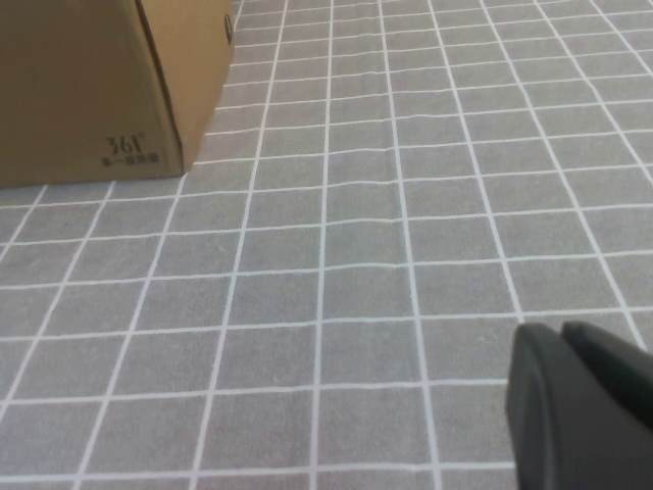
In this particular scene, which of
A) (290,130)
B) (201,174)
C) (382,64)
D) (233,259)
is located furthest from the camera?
(382,64)

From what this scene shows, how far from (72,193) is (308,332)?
21.1 centimetres

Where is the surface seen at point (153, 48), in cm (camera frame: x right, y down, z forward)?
(-9.5, -11.8, 35.8)

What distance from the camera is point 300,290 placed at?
1.049 ft

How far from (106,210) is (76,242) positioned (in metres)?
0.032

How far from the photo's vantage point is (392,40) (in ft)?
1.798

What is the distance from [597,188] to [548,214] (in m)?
0.040

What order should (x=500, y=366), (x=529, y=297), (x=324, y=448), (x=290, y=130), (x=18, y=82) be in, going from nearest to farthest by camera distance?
1. (x=324, y=448)
2. (x=500, y=366)
3. (x=529, y=297)
4. (x=18, y=82)
5. (x=290, y=130)

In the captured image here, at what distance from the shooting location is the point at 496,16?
1.849ft

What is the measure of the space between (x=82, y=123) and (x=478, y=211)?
0.818ft

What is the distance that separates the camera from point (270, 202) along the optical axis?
0.382 metres

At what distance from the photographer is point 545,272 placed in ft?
1.029

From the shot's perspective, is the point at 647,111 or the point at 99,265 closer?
the point at 99,265

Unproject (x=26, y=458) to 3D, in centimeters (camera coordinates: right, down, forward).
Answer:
(-12.3, 8.7, 26.0)

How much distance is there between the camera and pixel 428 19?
22.62 inches

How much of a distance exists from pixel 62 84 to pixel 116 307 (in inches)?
5.70

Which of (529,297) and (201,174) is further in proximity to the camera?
(201,174)

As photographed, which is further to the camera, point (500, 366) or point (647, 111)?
point (647, 111)

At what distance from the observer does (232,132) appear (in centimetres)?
45.3

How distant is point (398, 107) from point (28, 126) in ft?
0.830

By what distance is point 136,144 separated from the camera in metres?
0.399

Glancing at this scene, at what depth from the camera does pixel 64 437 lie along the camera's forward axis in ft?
0.875

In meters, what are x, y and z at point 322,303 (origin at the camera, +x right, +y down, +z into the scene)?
(0.002, 0.026, 0.311)
